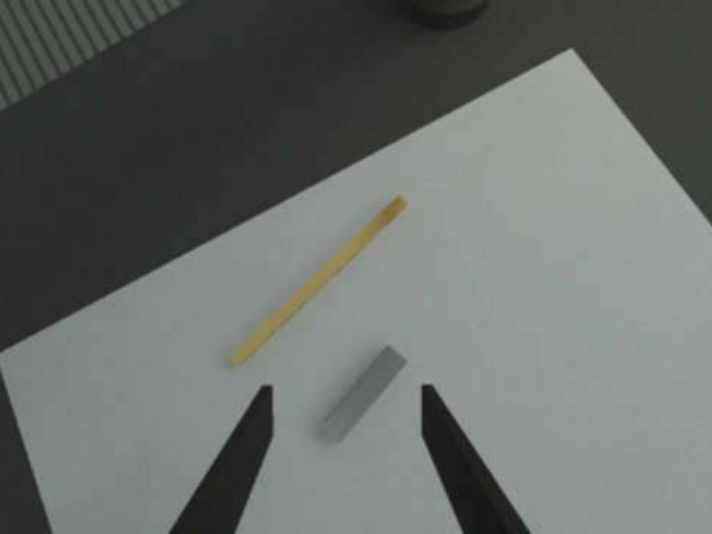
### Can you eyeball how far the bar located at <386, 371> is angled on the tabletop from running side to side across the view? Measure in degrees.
49 deg

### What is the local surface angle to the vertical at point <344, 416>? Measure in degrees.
89 deg

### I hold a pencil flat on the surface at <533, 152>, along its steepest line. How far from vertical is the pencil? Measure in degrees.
90 deg

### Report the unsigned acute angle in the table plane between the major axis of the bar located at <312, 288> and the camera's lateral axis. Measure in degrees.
44 deg

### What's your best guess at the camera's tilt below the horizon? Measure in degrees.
80 deg

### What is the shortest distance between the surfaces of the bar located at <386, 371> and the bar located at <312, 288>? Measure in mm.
67 mm

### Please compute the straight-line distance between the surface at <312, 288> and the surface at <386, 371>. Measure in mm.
83 mm

